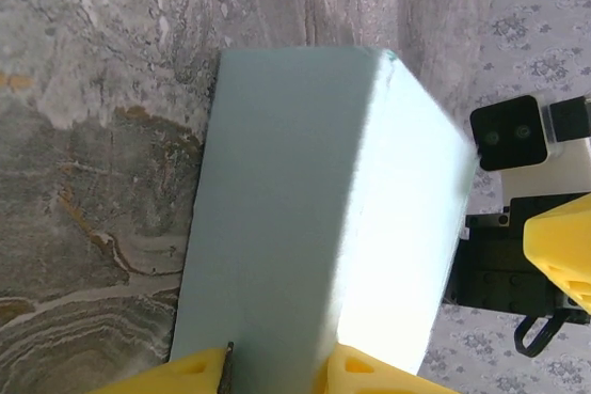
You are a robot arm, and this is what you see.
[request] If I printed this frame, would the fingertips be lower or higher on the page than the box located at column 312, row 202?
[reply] Lower.
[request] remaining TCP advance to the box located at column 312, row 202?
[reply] 0.5 centimetres forward.
